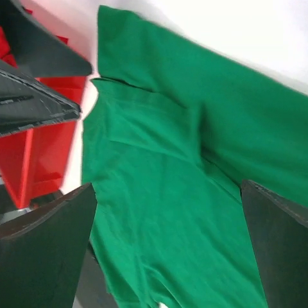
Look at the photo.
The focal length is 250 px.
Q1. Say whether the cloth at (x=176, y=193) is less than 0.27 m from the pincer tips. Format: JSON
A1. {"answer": true}

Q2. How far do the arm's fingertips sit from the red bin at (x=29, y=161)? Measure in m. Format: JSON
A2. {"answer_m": 0.326}

